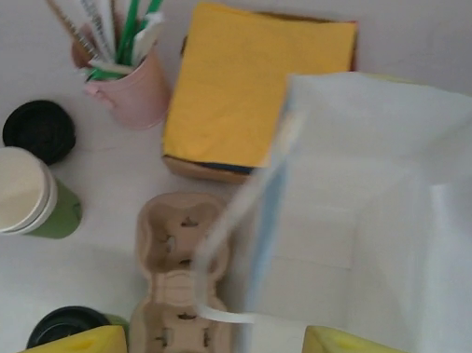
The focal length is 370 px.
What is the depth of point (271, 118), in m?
0.43
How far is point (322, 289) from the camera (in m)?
0.43
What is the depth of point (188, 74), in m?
0.45
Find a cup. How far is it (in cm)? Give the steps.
Pixel: (11, 196)
Edge pixels: (20, 234), (25, 151)
Span in pixels = sqrt((25 - 20)^2 + (234 - 151)^2) = 83 px
True span ≈ 8.4 cm
Depth = focal length * true span / span in pixels = 370 * 8.4 / 83 = 37.4 cm
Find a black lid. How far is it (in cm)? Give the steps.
Pixel: (40, 128)
Edge pixels: (10, 115), (74, 144)
Span in pixels = sqrt((74 - 10)^2 + (144 - 115)^2) = 70 px
True span ≈ 9.3 cm
Depth = focal length * true span / span in pixels = 370 * 9.3 / 70 = 49.2 cm
